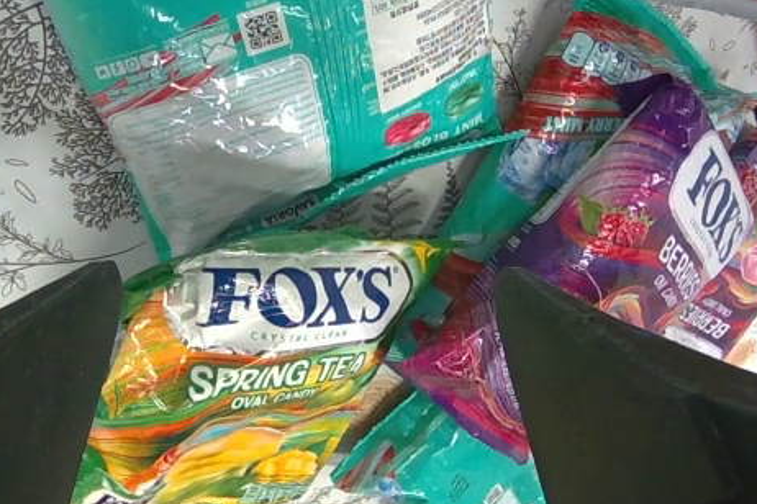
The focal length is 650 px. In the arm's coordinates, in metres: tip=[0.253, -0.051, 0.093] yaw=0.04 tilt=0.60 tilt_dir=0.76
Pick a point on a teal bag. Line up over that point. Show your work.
Teal bag: at (276, 15)
Spot straight below the gripper: (226, 185)
Error right in the image ≈ 0.015 m
Error up in the image ≈ 0.049 m
Image right, in the arm's axes = (cos(yaw), sin(yaw)) = (cos(0.04), sin(0.04)) = (0.999, 0.040)
Image up, in the arm's axes = (-sin(yaw), cos(yaw)) = (-0.040, 0.999)
Move = error right × image right + error up × image up = 0.015 × (0.999, 0.040) + 0.049 × (-0.040, 0.999) = (0.013, 0.050) m
Goal = tip + move = (0.253, -0.051) + (0.013, 0.050) = (0.266, -0.001) m
Length of the move = √(0.013² + 0.050²) = 0.052 m
Lined up to begin with (within 0.02 m)? 0.052 ≥ 0.02, so no
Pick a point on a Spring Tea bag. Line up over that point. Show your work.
Spring Tea bag: at (251, 375)
Spot straight below the gripper: (226, 185)
Error right in the image ≈ -0.002 m
Error up in the image ≈ -0.059 m
Image right, in the arm's axes = (cos(yaw), sin(yaw)) = (cos(0.04), sin(0.04)) = (0.999, 0.040)
Image up, in the arm's axes = (-sin(yaw), cos(yaw)) = (-0.040, 0.999)
Move = error right × image right + error up × image up = -0.002 × (0.999, 0.040) + (-0.059) × (-0.040, 0.999) = (0.000, -0.059) m
Goal = tip + move = (0.253, -0.051) + (0.000, -0.059) = (0.253, -0.110) m
Length of the move = √(0.000² + (-0.059)²) = 0.059 m
Lined up to begin with (within 0.02 m)? 0.059 ≥ 0.02, so no
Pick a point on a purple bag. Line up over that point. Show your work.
Purple bag: at (652, 228)
Spot straight below the gripper: (226, 185)
Error right in the image ≈ 0.144 m
Error up in the image ≈ -0.031 m
Image right, in the arm's axes = (cos(yaw), sin(yaw)) = (cos(0.04), sin(0.04)) = (0.999, 0.040)
Image up, in the arm's axes = (-sin(yaw), cos(yaw)) = (-0.040, 0.999)
Move = error right × image right + error up × image up = 0.144 × (0.999, 0.040) + (-0.031) × (-0.040, 0.999) = (0.145, -0.025) m
Goal = tip + move = (0.253, -0.051) + (0.145, -0.025) = (0.398, -0.076) m
Length of the move = √(0.145² + (-0.025)²) = 0.147 m
Lined up to begin with (within 0.02 m)? 0.147 ≥ 0.02, so no
